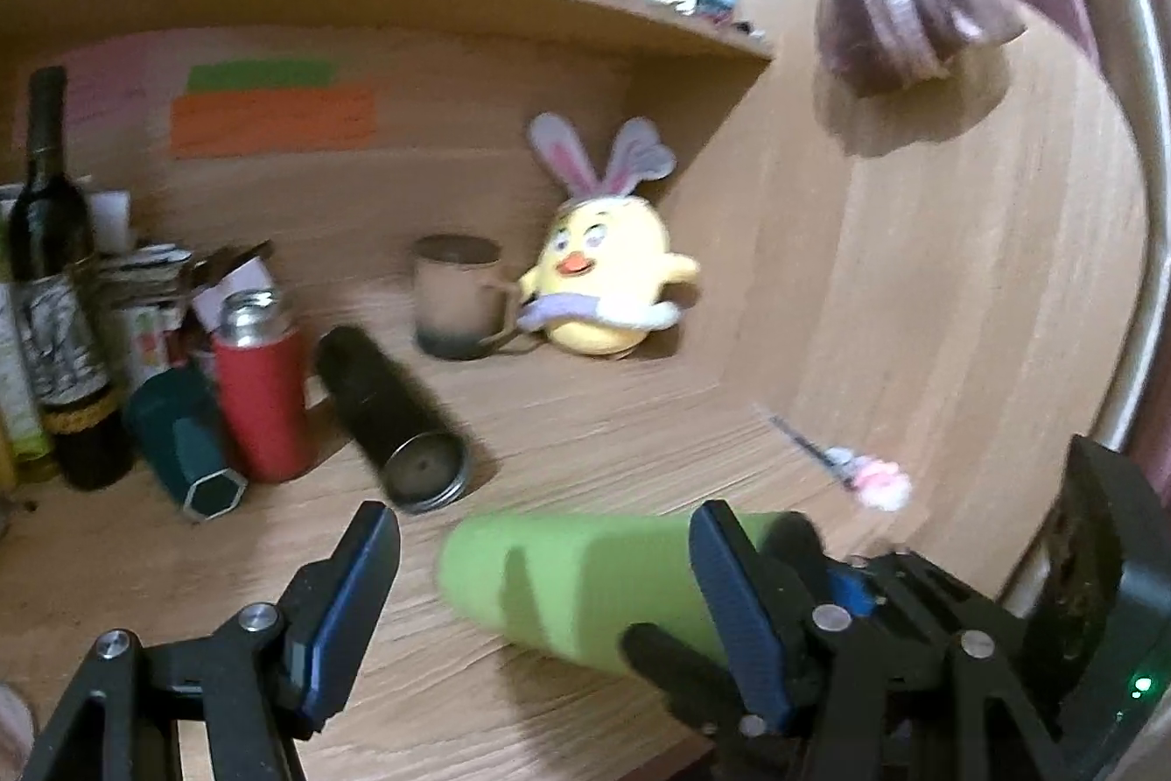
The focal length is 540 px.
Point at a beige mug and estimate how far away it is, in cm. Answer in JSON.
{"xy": [459, 306], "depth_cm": 52.4}
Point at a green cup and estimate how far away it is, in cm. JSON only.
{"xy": [572, 582], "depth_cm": 17.3}
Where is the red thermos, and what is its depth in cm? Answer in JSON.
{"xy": [261, 395], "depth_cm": 31.1}
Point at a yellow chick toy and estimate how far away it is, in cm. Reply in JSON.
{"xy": [604, 281], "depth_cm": 53.9}
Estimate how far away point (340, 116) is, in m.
0.46
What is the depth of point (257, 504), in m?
0.32
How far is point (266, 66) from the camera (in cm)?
39.6
